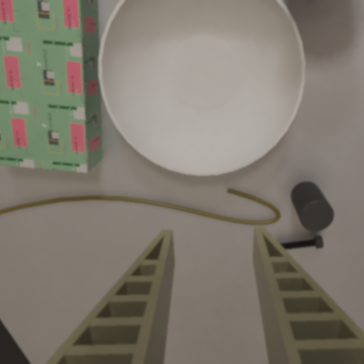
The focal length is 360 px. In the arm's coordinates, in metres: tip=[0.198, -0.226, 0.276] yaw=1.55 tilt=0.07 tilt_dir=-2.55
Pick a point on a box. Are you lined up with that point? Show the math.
Box: at (37, 82)
Spot straight below the gripper: (220, 104)
Gap right in the picture: about -0.174 m
Gap up in the picture: about 0.030 m
Picture right, in the arm's axes = (cos(yaw), sin(yaw)) = (cos(1.55), sin(1.55)) = (0.021, 1.000)
Picture up, in the arm's axes = (-sin(yaw), cos(yaw)) = (-1.000, 0.021)
Move = gap right * picture right + gap up * picture up = -0.174 * (0.021, 1.000) + 0.030 * (-1.000, 0.021) = (-0.034, -0.173) m
Goal = tip + move = (0.198, -0.226) + (-0.034, -0.173) = (0.164, -0.399) m
Distance to move = sqrt((-0.034)^2 + (-0.173)^2) = 0.176 m
Lined up (within 0.02 m)? 0.176 >= 0.02, so no
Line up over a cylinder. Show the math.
Cylinder: at (311, 206)
Spot straight below the gripper: (220, 104)
Gap right in the picture: about 0.095 m
Gap up in the picture: about -0.097 m
Picture right, in the arm's axes = (cos(yaw), sin(yaw)) = (cos(1.55), sin(1.55)) = (0.021, 1.000)
Picture up, in the arm's axes = (-sin(yaw), cos(yaw)) = (-1.000, 0.021)
Move = gap right * picture right + gap up * picture up = 0.095 * (0.021, 1.000) + (-0.097) * (-1.000, 0.021) = (0.099, 0.093) m
Goal = tip + move = (0.198, -0.226) + (0.099, 0.093) = (0.297, -0.133) m
Distance to move = sqrt(0.099^2 + 0.093^2) = 0.136 m
Lined up to begin with (within 0.02 m)? 0.136 >= 0.02, so no
